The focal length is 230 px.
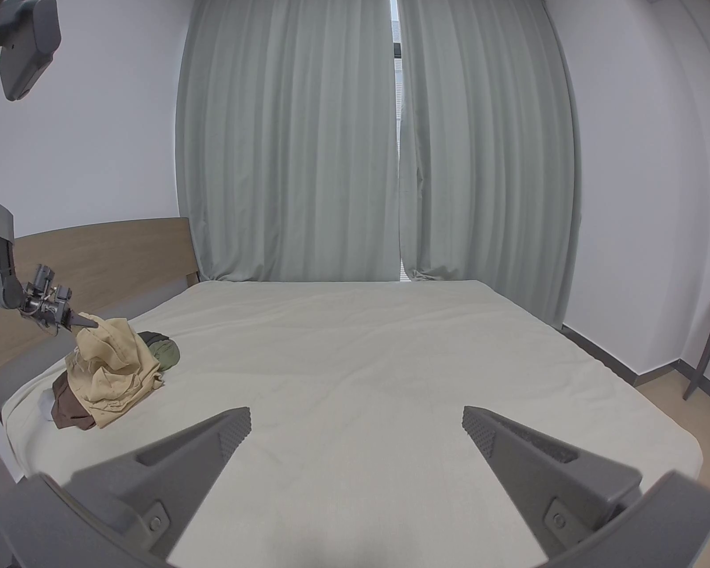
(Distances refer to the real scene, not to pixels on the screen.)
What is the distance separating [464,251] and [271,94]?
5.212 ft

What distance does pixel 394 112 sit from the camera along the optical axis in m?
1.191

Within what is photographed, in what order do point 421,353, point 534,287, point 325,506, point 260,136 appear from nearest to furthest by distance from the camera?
point 325,506 → point 421,353 → point 260,136 → point 534,287

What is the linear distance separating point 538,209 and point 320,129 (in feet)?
4.858

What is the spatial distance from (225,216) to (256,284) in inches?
20.50

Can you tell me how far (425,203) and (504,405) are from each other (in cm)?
119.9

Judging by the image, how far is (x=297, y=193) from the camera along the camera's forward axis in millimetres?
1360

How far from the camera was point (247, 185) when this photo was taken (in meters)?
1.354

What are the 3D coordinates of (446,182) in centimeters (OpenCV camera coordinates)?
(54.6, -61.1, 126.6)

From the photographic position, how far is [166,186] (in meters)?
1.222

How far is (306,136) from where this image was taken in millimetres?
1246

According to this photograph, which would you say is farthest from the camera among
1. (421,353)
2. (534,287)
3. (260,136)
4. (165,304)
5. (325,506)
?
(534,287)

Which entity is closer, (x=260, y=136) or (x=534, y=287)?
(x=260, y=136)

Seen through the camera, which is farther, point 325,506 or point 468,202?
point 468,202

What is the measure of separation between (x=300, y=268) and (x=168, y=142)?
4.343ft

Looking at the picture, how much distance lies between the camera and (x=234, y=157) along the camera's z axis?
127.9 centimetres

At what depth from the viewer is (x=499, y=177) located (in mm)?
1243

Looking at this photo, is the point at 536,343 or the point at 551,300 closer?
the point at 536,343

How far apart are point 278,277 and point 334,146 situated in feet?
2.974

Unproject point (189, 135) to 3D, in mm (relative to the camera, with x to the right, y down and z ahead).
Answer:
(-1124, -1021, 1198)

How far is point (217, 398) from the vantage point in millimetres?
458

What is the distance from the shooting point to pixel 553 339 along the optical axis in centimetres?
66.0

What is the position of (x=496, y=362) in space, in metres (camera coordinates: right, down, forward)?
(0.405, 0.220, 0.569)
